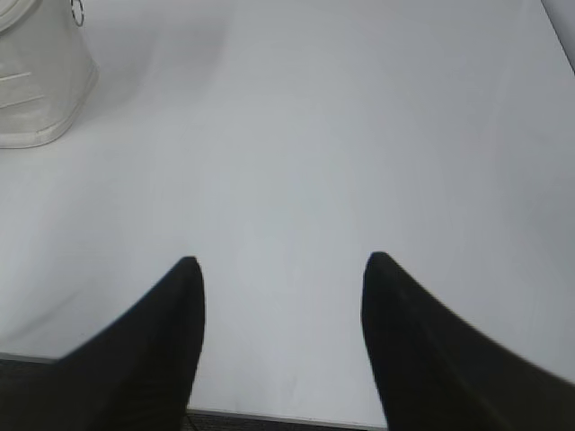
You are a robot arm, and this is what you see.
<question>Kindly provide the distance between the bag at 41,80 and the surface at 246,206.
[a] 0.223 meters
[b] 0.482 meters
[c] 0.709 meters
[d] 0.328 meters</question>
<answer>a</answer>
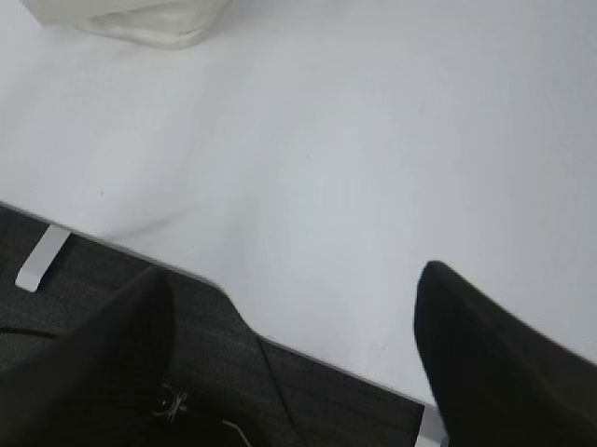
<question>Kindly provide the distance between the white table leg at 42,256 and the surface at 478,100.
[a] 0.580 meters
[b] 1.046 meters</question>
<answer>b</answer>
